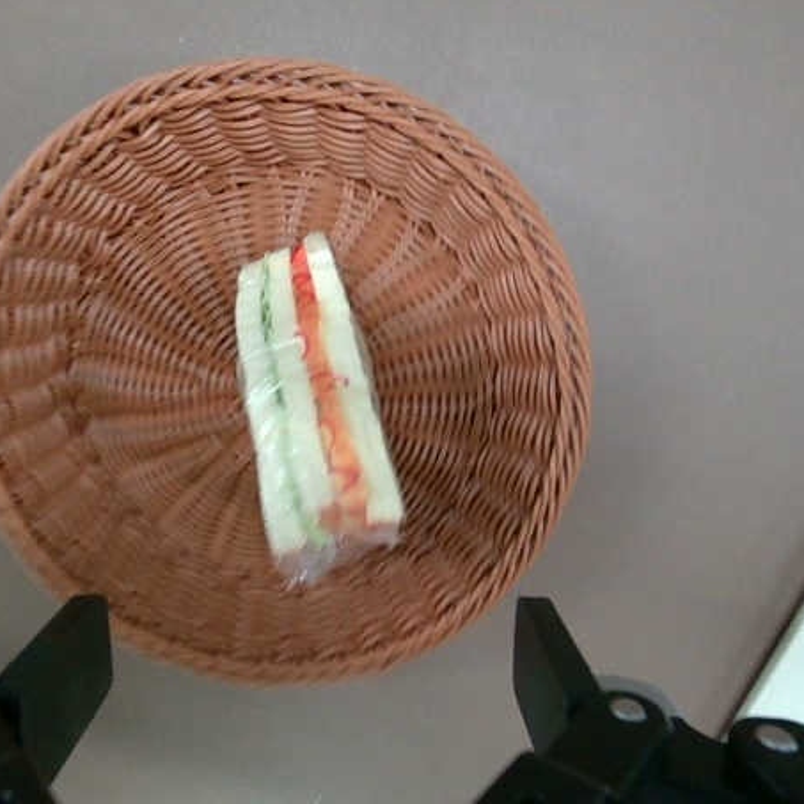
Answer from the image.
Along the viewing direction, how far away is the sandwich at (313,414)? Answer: about 26.8cm
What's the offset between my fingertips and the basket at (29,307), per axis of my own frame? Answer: left by 14.9cm, then up by 6.2cm, then forward by 17.8cm
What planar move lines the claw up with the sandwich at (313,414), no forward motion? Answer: left by 0.9cm, then up by 2.4cm
